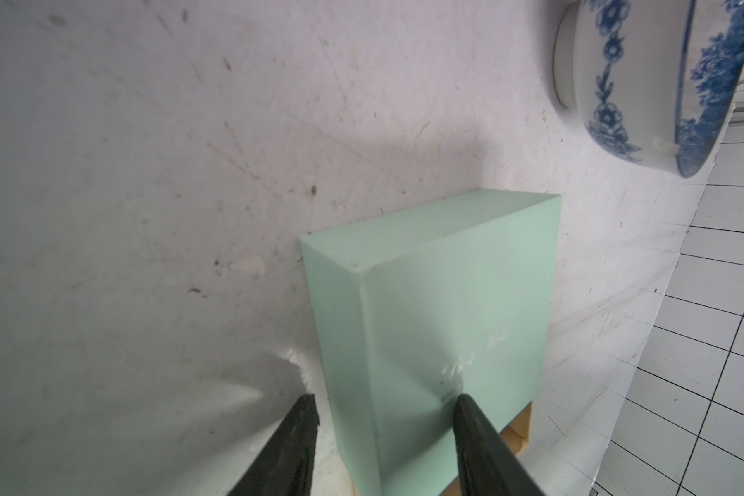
To bring the fingertips to the blue-and-white bowl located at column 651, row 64, the gripper must move 10 cm right, 10 cm up and 5 cm forward.
